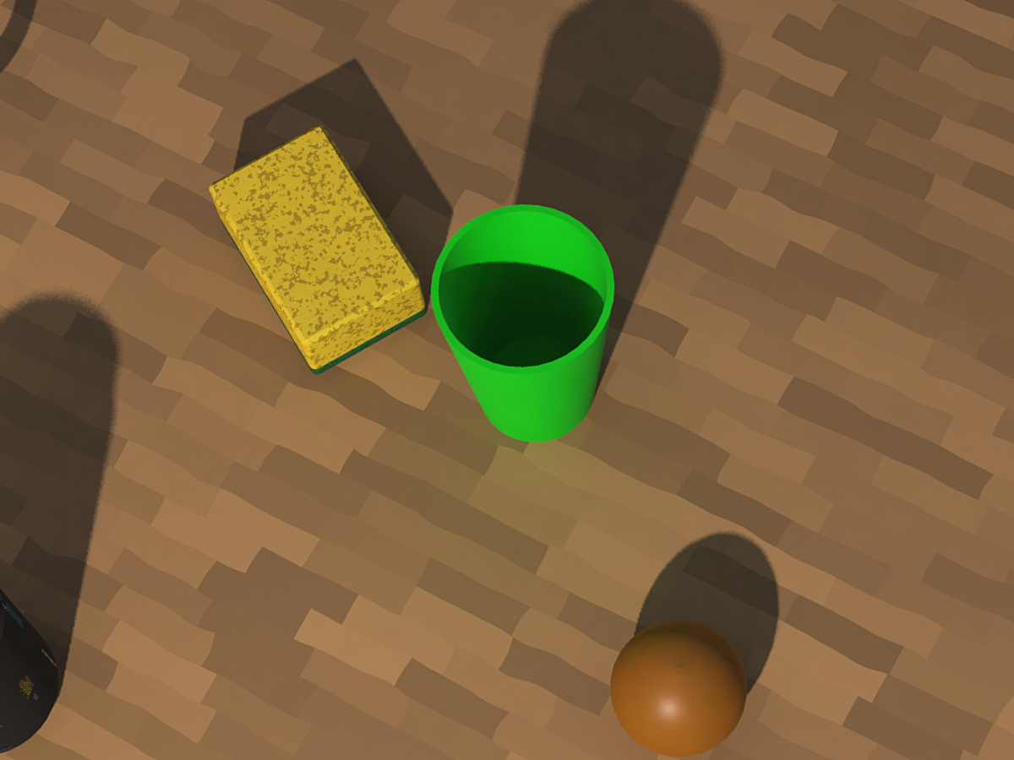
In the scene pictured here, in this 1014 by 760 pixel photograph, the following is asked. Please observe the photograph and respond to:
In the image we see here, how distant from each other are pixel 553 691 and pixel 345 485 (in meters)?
0.131

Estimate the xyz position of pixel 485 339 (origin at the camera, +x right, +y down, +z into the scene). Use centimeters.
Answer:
(-0.9, -1.8, 116.6)

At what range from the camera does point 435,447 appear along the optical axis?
3.859 feet

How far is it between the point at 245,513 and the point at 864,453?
273mm

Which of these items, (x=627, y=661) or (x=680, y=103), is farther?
(x=680, y=103)

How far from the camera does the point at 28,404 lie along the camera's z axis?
119.5cm

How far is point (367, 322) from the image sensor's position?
1170 mm

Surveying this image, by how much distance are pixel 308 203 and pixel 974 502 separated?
1.051ft

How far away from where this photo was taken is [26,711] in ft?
3.642

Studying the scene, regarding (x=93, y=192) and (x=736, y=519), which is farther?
(x=93, y=192)

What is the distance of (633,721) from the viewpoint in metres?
1.086

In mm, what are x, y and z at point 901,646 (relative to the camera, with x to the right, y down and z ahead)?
(168, 114, 1132)

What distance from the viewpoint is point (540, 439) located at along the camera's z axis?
1170mm

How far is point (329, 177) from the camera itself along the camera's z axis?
46.54 inches

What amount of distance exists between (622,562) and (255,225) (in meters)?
0.220

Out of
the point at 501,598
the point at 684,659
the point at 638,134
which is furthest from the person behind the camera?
the point at 638,134

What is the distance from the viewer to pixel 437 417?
118.1cm
